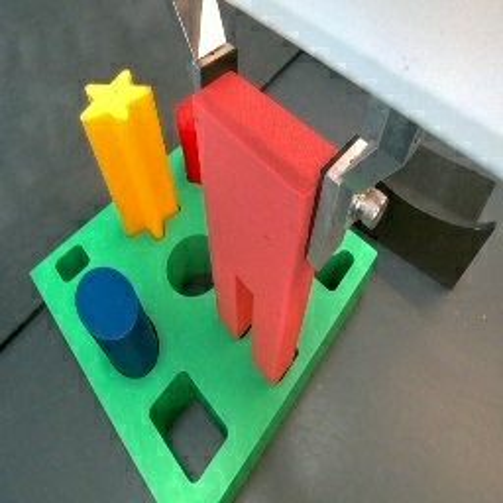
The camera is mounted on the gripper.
Q: How wide do my fingers need to spread to hold the yellow star peg at (130, 156)?
A: 2.1 inches
Q: Which has the larger depth value, the yellow star peg at (130, 156) or the green board at (228, 462)?
A: the yellow star peg
Q: What distance is there between the blue cylinder at (116, 321) and the green board at (228, 462)?
A: 4.1 inches
